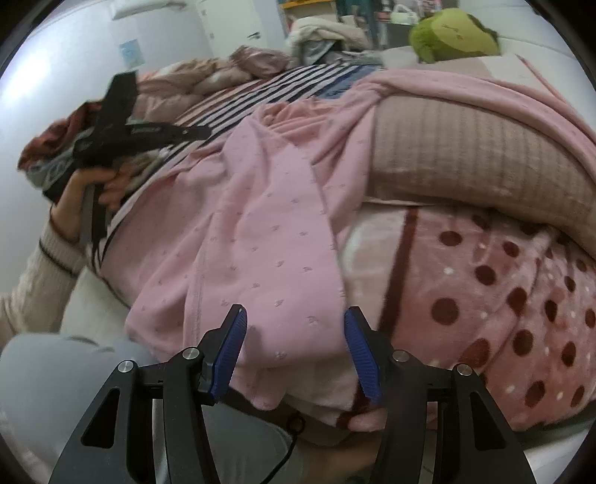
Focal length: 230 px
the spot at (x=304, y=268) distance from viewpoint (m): 0.145
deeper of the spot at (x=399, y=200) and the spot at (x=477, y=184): spot at (x=399, y=200)
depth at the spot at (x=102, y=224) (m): 0.210
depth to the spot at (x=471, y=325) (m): 0.107
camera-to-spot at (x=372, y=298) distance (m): 0.143
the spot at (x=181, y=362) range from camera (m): 0.068
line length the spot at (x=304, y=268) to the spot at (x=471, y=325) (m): 0.117
